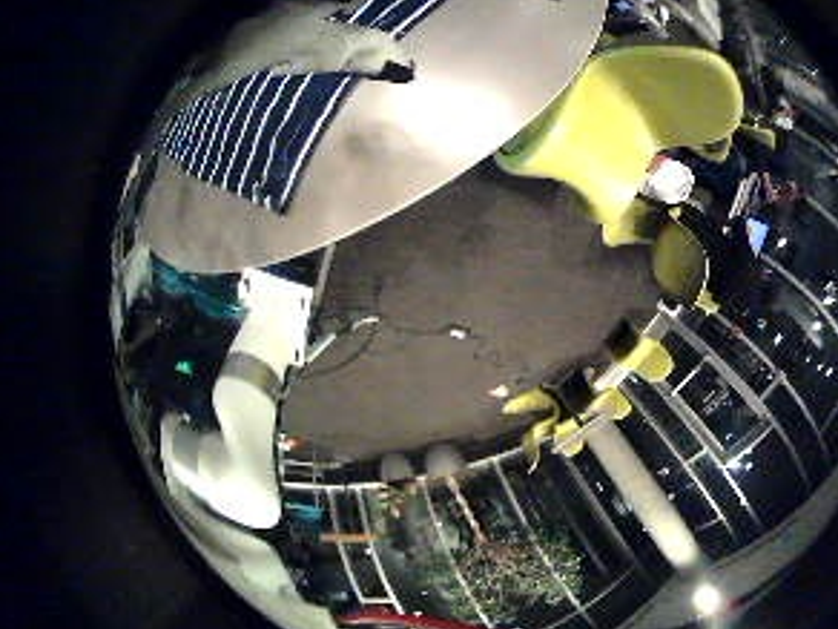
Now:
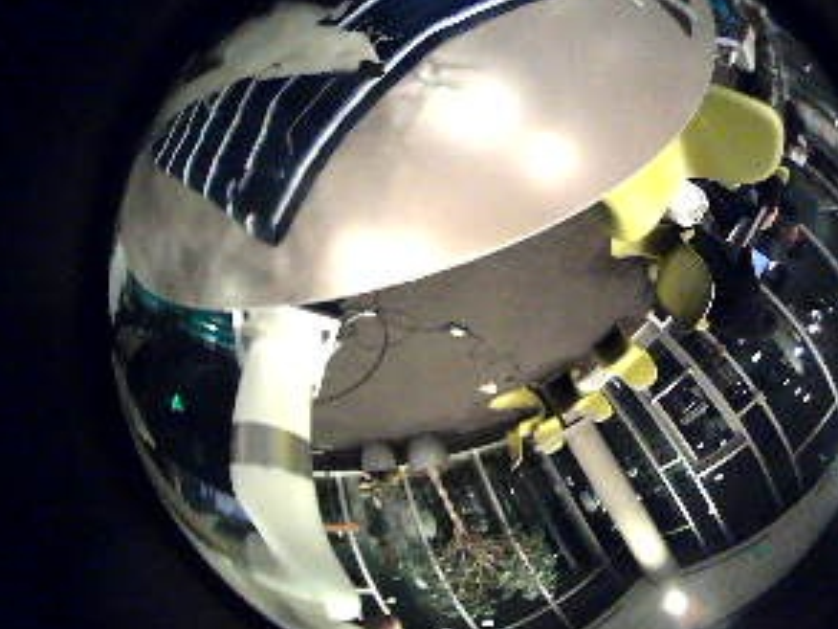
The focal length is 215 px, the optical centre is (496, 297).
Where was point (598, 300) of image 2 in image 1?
[602, 294]
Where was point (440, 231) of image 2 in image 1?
[356, 200]
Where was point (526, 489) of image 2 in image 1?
[552, 497]
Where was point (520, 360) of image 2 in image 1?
[529, 361]
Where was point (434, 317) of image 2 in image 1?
[434, 319]
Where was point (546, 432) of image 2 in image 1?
[564, 433]
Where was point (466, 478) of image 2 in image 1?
[490, 489]
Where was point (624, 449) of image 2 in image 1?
[649, 449]
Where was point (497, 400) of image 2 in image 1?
[510, 404]
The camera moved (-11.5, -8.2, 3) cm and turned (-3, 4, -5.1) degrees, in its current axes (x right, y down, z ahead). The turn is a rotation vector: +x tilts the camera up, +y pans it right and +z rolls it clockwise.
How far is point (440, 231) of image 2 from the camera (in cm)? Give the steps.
In image 1: (356, 200)
Lens distortion: too large to triangulate
Depth ≈ 15.0 cm
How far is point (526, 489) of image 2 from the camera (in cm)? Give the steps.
In image 1: (552, 497)
Lens distortion: too large to triangulate
Depth ≈ 439.5 cm
